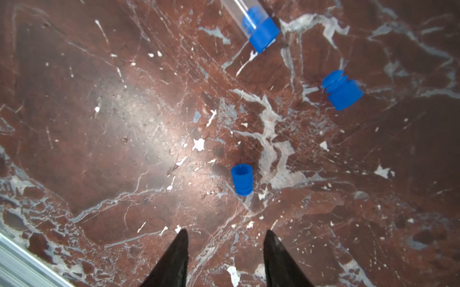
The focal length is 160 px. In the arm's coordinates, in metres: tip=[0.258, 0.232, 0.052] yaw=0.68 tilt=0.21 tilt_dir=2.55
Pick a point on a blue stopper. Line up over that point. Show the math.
Blue stopper: pixel (241, 170)
Going straight down, the gripper lands at: (229, 193)
Error right in the image ≈ 0.010 m
Error up in the image ≈ 0.024 m
Image right, in the arm's axes = (cos(yaw), sin(yaw)) = (cos(0.68), sin(0.68)) = (0.778, 0.629)
Image up, in the arm's axes = (-sin(yaw), cos(yaw)) = (-0.629, 0.778)
Move = error right * image right + error up * image up = 0.010 * (0.778, 0.629) + 0.024 * (-0.629, 0.778) = (-0.007, 0.025) m
New position = tip + move = (0.258, 0.232) + (-0.007, 0.025) = (0.251, 0.257) m
Distance to move = sqrt((-0.007)^2 + 0.025^2) = 0.026 m
Lined up to begin with (within 0.02 m)? 0.026 >= 0.02, so no
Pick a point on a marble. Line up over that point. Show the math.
Marble: pixel (130, 80)
Going straight down, the gripper lands at: (229, 193)
Error right in the image ≈ -0.073 m
Error up in the image ≈ 0.085 m
Image right, in the arm's axes = (cos(yaw), sin(yaw)) = (cos(0.68), sin(0.68)) = (0.778, 0.629)
Image up, in the arm's axes = (-sin(yaw), cos(yaw)) = (-0.629, 0.778)
Move = error right * image right + error up * image up = -0.073 * (0.778, 0.629) + 0.085 * (-0.629, 0.778) = (-0.110, 0.020) m
New position = tip + move = (0.258, 0.232) + (-0.110, 0.020) = (0.148, 0.252) m
Distance to move = sqrt((-0.110)^2 + 0.020^2) = 0.112 m
Lined up to begin with (within 0.02 m)? 0.112 >= 0.02, so no
